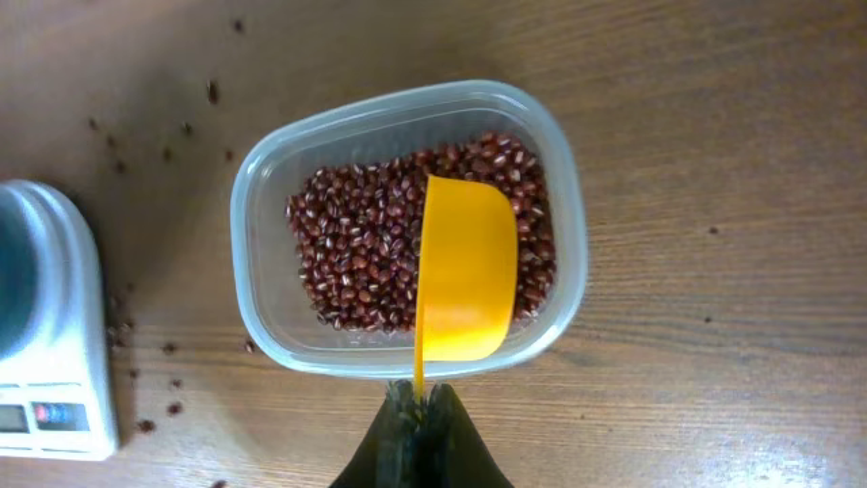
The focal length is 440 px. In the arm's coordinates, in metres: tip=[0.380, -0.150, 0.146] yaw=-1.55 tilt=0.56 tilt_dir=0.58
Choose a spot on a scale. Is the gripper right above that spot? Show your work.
Scale: at (56, 392)
Going straight down, the gripper lands at: (499, 337)
Gap right in the picture ≈ -0.354 m
Gap up in the picture ≈ -0.072 m
Picture right, in the arm's axes = (cos(yaw), sin(yaw)) = (cos(-1.55), sin(-1.55)) = (0.021, -1.000)
Picture up, in the arm's axes = (-sin(yaw), cos(yaw)) = (1.000, 0.021)
Move = gap right * picture right + gap up * picture up = -0.354 * (0.021, -1.000) + (-0.072) * (1.000, 0.021) = (-0.079, 0.352) m
Goal = tip + move = (0.380, -0.150) + (-0.079, 0.352) = (0.301, 0.202) m
Distance to move = sqrt((-0.079)^2 + 0.352^2) = 0.361 m
Lined up (within 0.02 m)? 0.361 >= 0.02, so no
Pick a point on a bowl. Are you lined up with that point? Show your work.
Bowl: at (401, 122)
Going straight down, the gripper lands at: (499, 337)
Gap right in the picture ≈ -0.044 m
Gap up in the picture ≈ 0.093 m
Picture right, in the arm's axes = (cos(yaw), sin(yaw)) = (cos(-1.55), sin(-1.55)) = (0.021, -1.000)
Picture up, in the arm's axes = (-sin(yaw), cos(yaw)) = (1.000, 0.021)
Move = gap right * picture right + gap up * picture up = -0.044 * (0.021, -1.000) + 0.093 * (1.000, 0.021) = (0.092, 0.046) m
Goal = tip + move = (0.380, -0.150) + (0.092, 0.046) = (0.472, -0.104) m
Distance to move = sqrt(0.092^2 + 0.046^2) = 0.103 m
Lined up (within 0.02 m)? 0.103 >= 0.02, so no
